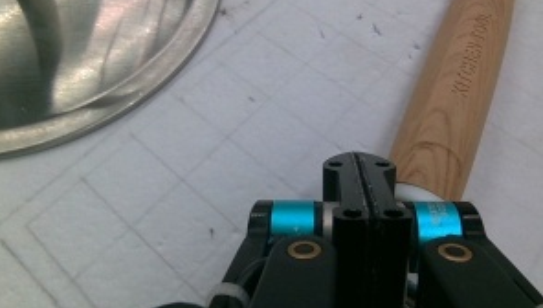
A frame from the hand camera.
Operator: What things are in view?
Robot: A shiny round metal object, a wooden handle, a black and blue gripper, and a white surface marked with lines.
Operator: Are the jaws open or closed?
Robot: Closed
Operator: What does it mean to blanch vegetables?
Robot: Boil briefly, then chill in ice water
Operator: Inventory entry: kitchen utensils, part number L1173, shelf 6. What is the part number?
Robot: The part number is L1173.
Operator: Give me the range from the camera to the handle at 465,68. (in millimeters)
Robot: 116 mm
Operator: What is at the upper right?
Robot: It is a wooden handle with small lettering on it.
